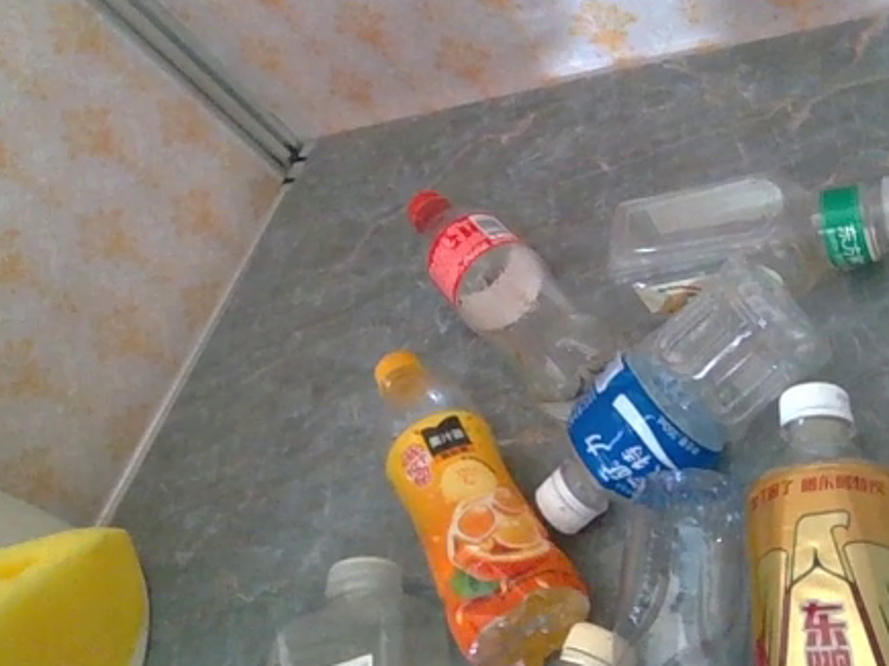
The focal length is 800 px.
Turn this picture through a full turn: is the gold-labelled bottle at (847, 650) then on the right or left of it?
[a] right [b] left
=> a
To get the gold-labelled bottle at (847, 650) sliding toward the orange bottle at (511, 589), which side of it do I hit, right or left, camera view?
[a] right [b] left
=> a
